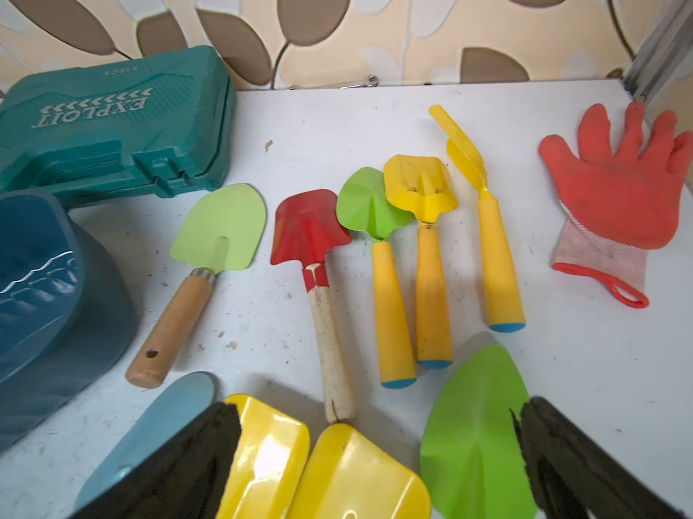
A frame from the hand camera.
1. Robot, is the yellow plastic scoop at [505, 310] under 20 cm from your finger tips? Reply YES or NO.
YES
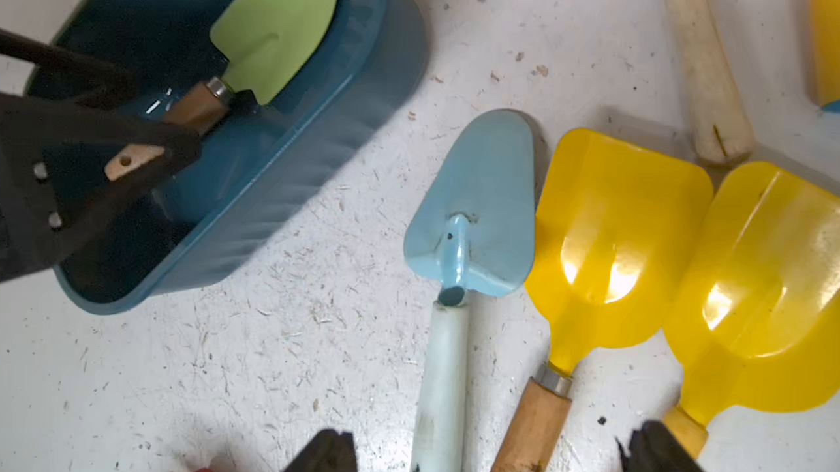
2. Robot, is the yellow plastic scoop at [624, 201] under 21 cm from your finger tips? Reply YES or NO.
YES
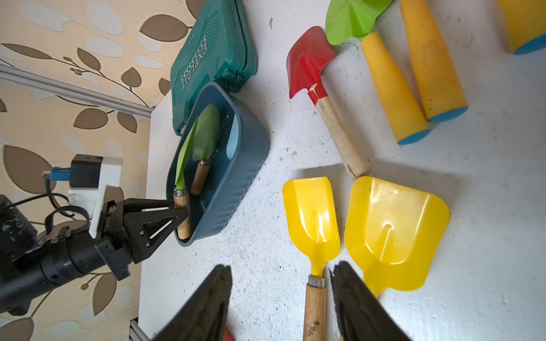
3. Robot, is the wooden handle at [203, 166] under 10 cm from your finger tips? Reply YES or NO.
NO
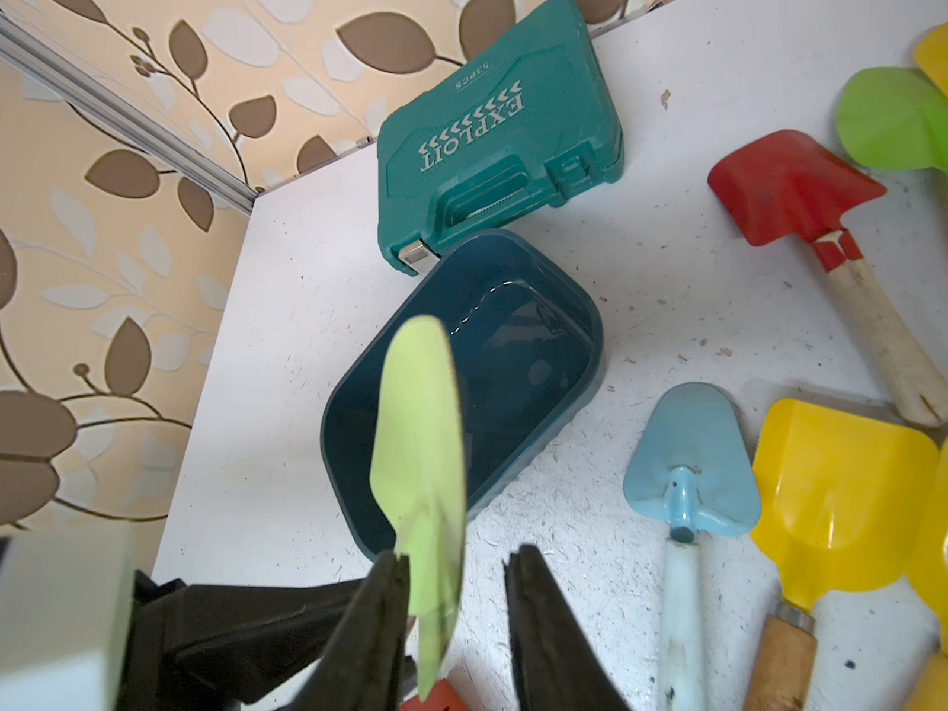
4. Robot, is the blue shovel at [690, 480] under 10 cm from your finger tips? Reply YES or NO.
NO
